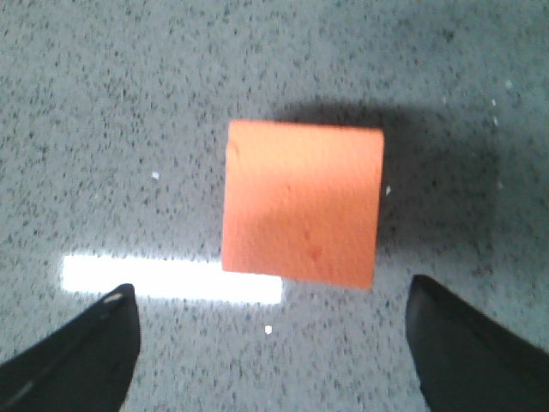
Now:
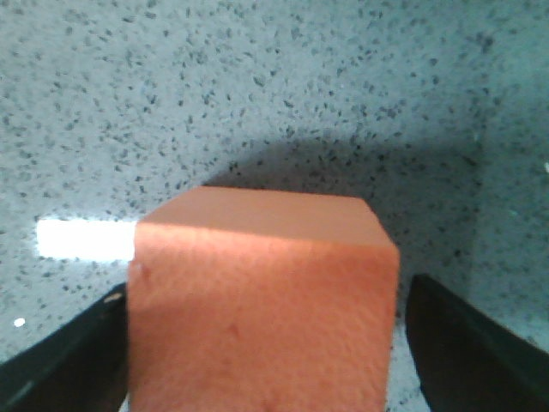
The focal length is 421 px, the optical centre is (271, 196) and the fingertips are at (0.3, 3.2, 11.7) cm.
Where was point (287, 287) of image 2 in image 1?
[318, 160]
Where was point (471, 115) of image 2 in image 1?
[441, 86]
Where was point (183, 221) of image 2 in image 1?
[258, 122]
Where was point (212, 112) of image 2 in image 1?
[264, 86]
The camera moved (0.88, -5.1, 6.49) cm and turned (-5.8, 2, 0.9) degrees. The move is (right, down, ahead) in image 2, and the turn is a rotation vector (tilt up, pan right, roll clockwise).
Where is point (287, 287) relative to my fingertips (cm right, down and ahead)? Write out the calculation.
In image 1: (318, 160)
Lens distortion: small
With the camera's turn undone = (318, 160) rotated by (5.8, -2, -0.9) degrees = (303, 116)
Parallax in y = 116 − 287 = -171 px
Pixels from centre = 116 − 196 = -80 px
Depth = (focal length × move down − pixels from centre × move ahead) ÷ parallax = (421 × (-5.1) − (-80) × 6.49) ÷ (-171) = (-2147.1 − (-519.2)) ÷ (-171) = -1627.9 ÷ (-171) = 9.5 cm
Right of the camera = (x − centre x) × depth ÷ focal length = (287 − 271) × 9.5 ÷ 421 = 0.4 cm
Down from the camera = (y − centre y) × depth ÷ focal length = (287 − 196) × 9.5 ÷ 421 = 2.1 cm
Offset = (right, down, depth) − fingertips = (0.4, 2.1, 9.5) − (0.3, 3.2, 11.7) = (0.1, -1.1, -2.2) cm
Between the fingers? maybe
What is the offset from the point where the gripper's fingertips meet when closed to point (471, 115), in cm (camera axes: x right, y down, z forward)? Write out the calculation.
In image 1: (441, 86)
Lens distortion: small
With the camera's turn undone = (441, 86) rotated by (5.8, -2, -0.9) degrees = (427, 38)
Parallax in y = 38 − 115 = -77 px
Pixels from centre = 38 − 196 = -158 px
Depth = (focal length × move down − pixels from centre × move ahead) ÷ parallax = (421 × (-5.1) − (-158) × 6.49) ÷ (-77) = (-2147.1 − (-1025.42)) ÷ (-77) = -1121.68 ÷ (-77) = 14.6 cm
Right of the camera = (x − centre x) × depth ÷ focal length = (471 − 271) × 14.6 ÷ 421 = 6.9 cm
Down from the camera = (y − centre y) × depth ÷ focal length = (115 − 196) × 14.6 ÷ 421 = -2.8 cm
Offset = (right, down, depth) − fingertips = (6.9, -2.8, 14.6) − (0.3, 3.2, 11.7) = (6.6, -6.0, 2.9) cm
Between the fingers? no
